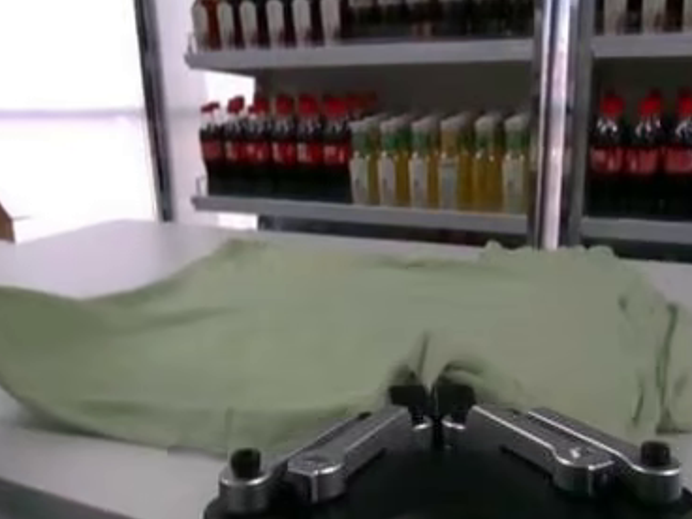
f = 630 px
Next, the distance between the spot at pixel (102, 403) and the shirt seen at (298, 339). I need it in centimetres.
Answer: about 16.3 cm
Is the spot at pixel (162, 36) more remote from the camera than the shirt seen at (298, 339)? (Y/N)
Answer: Y
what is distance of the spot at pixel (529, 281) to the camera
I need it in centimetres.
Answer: about 64.8 cm
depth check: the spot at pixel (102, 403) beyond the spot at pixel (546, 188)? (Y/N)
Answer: N
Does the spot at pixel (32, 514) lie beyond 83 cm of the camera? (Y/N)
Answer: N
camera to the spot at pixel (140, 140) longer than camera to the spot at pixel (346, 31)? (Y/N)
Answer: Y
